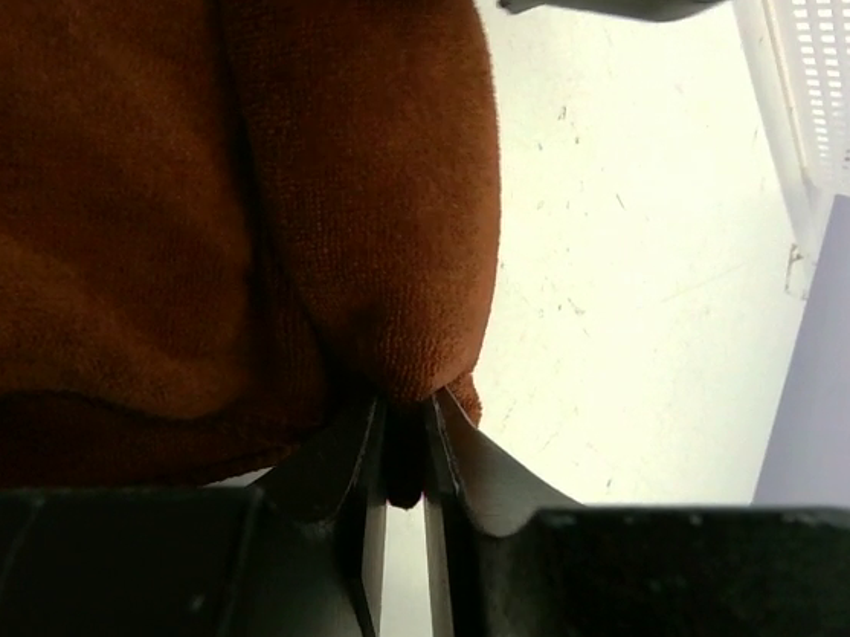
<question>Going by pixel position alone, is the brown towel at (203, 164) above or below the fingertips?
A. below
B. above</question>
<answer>B</answer>
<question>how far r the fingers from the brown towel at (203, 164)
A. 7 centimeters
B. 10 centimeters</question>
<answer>A</answer>
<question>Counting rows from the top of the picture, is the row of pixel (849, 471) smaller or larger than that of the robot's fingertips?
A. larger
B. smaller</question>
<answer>A</answer>
